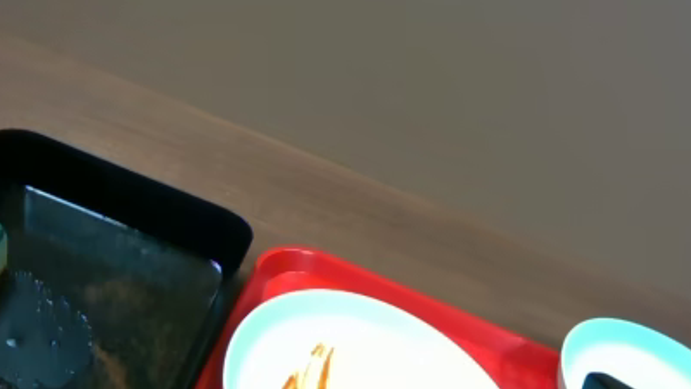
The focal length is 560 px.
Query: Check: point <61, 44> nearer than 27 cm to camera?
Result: No.
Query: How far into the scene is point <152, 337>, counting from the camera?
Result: Roughly 30.8 cm.
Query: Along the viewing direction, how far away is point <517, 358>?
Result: Roughly 43.0 cm.
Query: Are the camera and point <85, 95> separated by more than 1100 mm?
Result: No.
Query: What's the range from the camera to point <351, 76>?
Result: Roughly 58.9 cm.
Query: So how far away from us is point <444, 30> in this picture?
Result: Roughly 56.3 cm.
